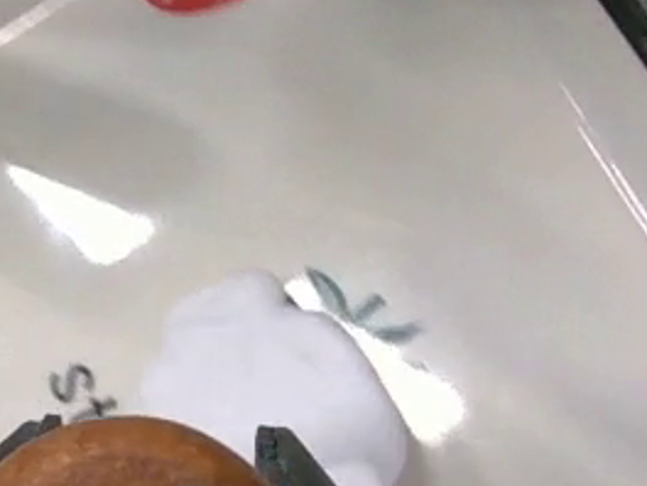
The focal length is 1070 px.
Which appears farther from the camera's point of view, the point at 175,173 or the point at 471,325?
the point at 175,173

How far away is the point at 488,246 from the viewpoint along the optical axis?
263mm

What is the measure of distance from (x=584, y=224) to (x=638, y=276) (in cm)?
1.7

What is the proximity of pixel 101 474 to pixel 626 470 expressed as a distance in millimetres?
181

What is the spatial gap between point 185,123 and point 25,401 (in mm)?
85

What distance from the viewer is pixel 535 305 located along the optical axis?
0.256 metres

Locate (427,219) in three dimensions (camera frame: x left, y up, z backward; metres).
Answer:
(-0.025, 0.005, -0.267)

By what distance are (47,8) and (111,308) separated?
0.301ft

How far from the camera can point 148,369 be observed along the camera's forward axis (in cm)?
26.2

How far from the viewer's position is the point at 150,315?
0.887ft

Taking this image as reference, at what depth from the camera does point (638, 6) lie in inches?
10.48

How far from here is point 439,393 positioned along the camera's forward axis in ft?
0.834

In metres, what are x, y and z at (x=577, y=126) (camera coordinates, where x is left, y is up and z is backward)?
(-0.060, 0.027, -0.267)

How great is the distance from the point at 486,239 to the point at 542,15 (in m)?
0.058

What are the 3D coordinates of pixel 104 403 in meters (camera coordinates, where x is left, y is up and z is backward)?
(0.056, -0.041, -0.265)

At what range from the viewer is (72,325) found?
0.273 m

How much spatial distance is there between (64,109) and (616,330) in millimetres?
155

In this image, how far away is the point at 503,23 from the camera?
27.8 cm

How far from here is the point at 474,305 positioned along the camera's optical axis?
25.9 centimetres
